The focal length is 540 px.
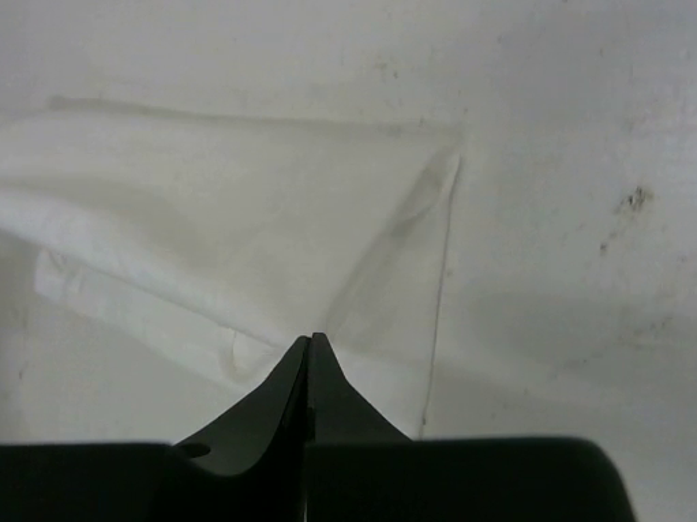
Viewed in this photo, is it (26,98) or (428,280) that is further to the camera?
(26,98)

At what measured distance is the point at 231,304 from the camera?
24.2cm

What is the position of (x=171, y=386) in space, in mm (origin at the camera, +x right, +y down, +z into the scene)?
(-108, 76, 320)

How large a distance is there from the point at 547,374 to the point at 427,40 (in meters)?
0.139

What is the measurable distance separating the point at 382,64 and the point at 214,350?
173mm

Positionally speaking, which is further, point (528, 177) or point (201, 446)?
point (528, 177)

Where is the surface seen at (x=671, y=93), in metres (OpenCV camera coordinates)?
(0.102, -0.053, 0.173)

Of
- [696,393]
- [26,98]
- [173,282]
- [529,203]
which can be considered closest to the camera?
[696,393]

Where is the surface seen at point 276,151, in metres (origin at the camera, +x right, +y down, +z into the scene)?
(-0.035, -0.053, 0.262)

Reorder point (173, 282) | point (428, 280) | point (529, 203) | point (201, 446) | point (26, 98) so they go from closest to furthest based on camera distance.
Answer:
point (201, 446), point (529, 203), point (428, 280), point (173, 282), point (26, 98)

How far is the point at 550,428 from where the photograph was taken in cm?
19.4

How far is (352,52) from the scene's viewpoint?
0.241 m

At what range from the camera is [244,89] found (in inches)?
11.01

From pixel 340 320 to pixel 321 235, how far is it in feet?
0.129

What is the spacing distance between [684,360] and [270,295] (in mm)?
157

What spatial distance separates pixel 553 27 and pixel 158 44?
0.758ft

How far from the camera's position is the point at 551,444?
0.034m

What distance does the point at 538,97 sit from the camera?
19.6 centimetres

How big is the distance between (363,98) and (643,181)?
117 millimetres

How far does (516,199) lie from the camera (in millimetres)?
201

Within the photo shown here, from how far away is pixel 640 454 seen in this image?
0.584ft

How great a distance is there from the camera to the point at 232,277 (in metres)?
0.247

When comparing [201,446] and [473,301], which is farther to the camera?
[473,301]
